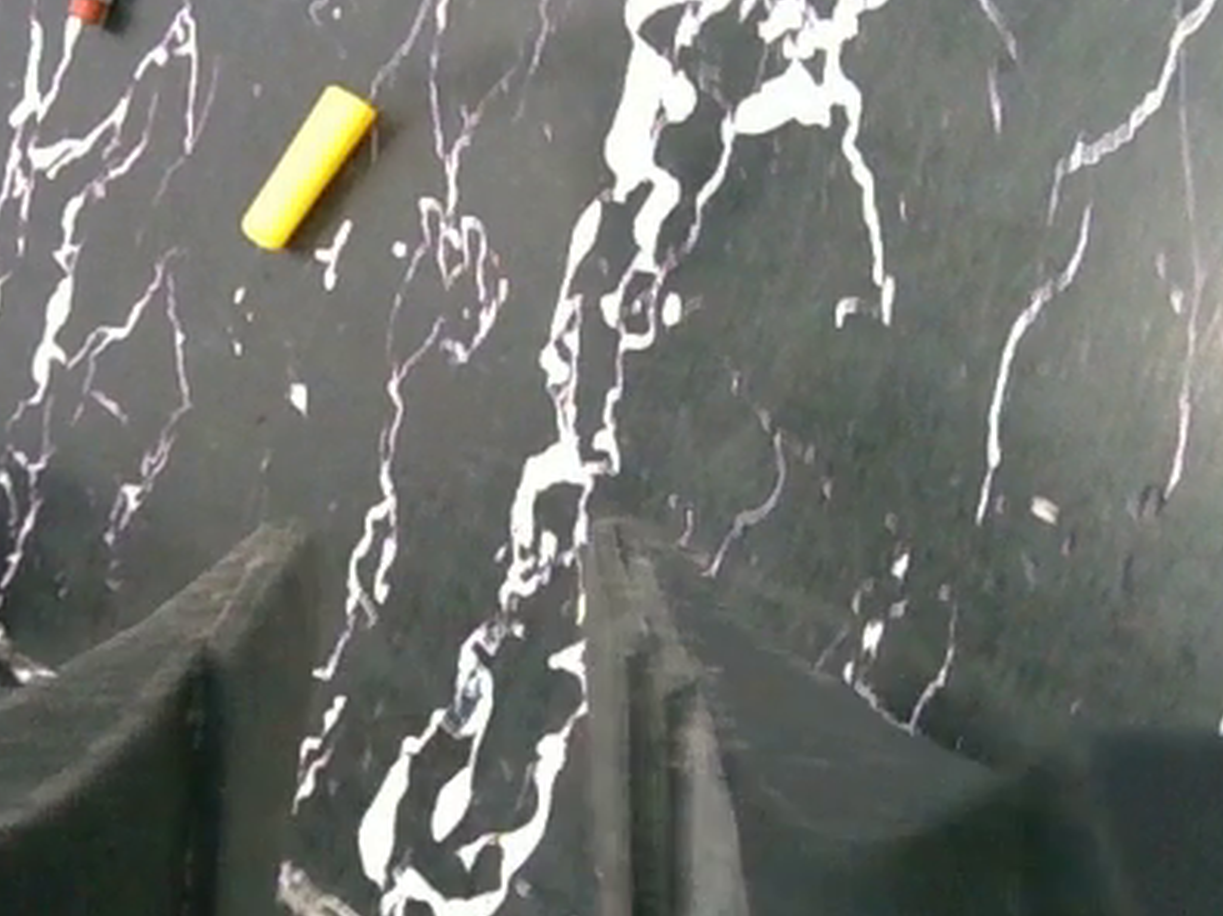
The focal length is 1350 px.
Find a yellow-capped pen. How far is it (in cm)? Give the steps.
Location: (342, 116)
Opposite edges: (261, 243), (355, 97)
Size in the image = sqrt((355 - 261)**2 + (243 - 97)**2) = 174 px
True size ~ 4.2 cm
Depth = focal length * true size / size in the image = 1350 * 4.2 / 174 = 32.6 cm
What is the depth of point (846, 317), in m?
0.24
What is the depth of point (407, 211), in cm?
30.4
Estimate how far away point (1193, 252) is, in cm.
21.1
